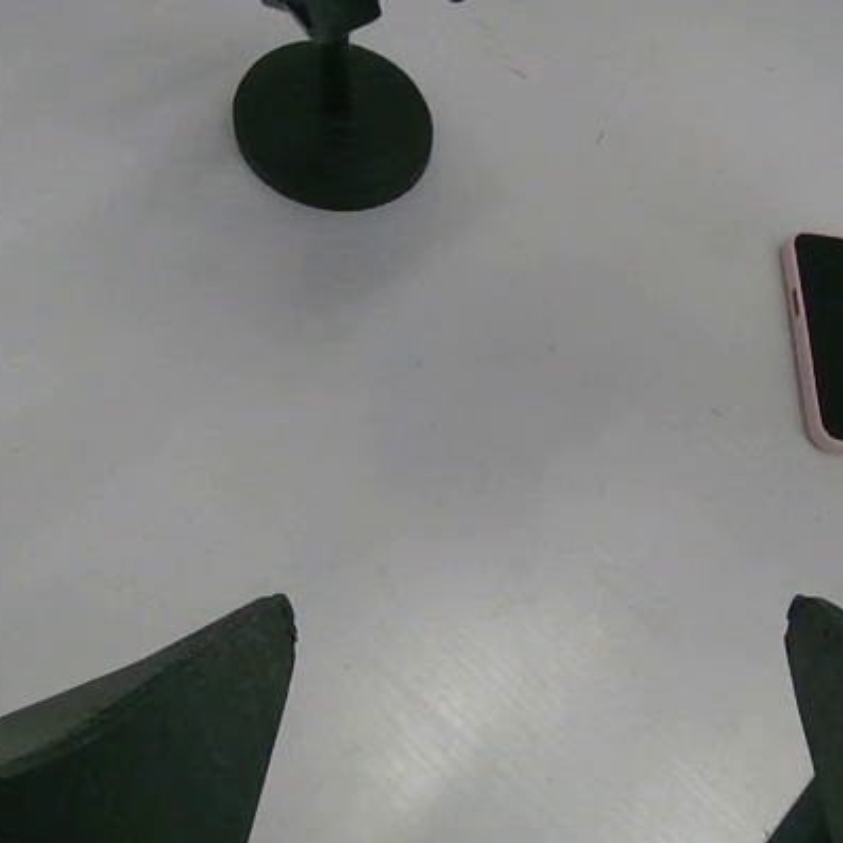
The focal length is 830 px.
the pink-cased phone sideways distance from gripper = 16.2 cm to the right
